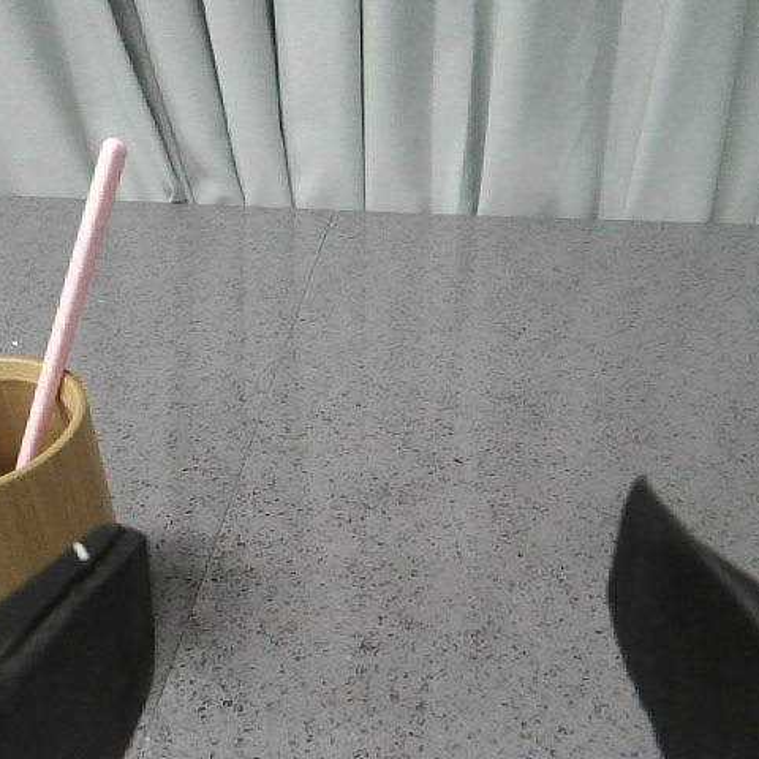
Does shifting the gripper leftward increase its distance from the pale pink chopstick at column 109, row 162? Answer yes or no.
no

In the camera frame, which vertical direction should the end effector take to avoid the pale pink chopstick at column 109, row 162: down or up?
down

